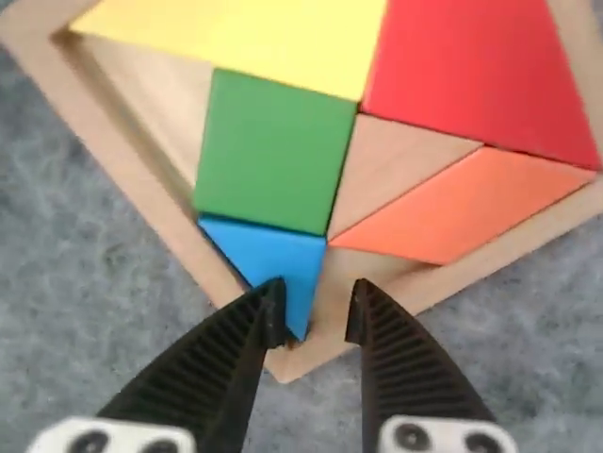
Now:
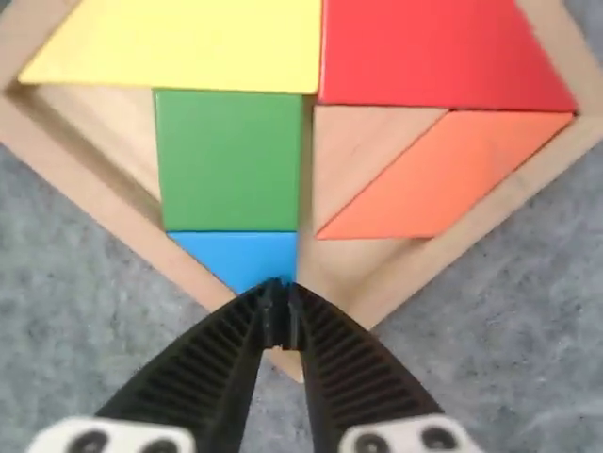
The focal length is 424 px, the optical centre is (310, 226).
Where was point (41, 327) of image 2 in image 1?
[120, 255]
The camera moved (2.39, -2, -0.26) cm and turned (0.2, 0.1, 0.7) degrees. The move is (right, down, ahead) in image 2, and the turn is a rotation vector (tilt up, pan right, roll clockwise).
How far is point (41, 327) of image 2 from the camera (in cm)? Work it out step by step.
Same point in image 1: (120, 255)
Lens distortion: small
Without the rotation = (120, 255) rotated by (-0.2, -0.1, -0.7) degrees = (119, 259)
Parallax in x = 119 - 41 = 78 px
Pixels from centre = 119 - 310 = -191 px
Depth = (focal length * move right - pixels from centre * move ahead) / parallax = (424 * 2.39 - (-191) * (-0.26)) / 78 = (1013.36 - 49.66) / 78 = 963.7 / 78 = 12.4 cm
